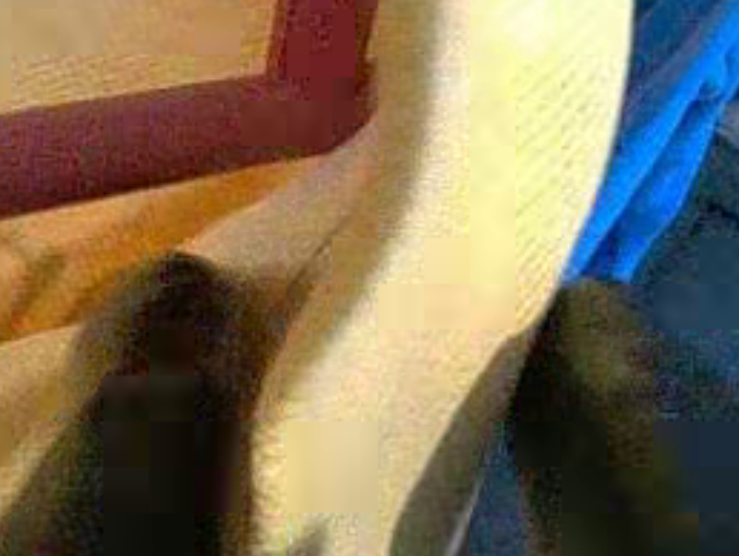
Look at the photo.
### Which sits further from the lens, the spot at pixel x=290, y=87 or the spot at pixel x=471, y=242?
the spot at pixel x=290, y=87

### what is distance of the spot at pixel x=499, y=325 to the camera
Use cm.
8.1 centimetres

### Give an estimate of the distance between the spot at pixel x=471, y=242 and the spot at pixel x=67, y=459. Use cm.
2.9 centimetres

### What is the depth value of the spot at pixel x=118, y=47? Use cm.
13.6 centimetres

### Need depth of the spot at pixel x=158, y=299 from the camera. Use cm.
8.3 centimetres

### Give me the depth of the spot at pixel x=562, y=302. Use cm.
8.4 centimetres

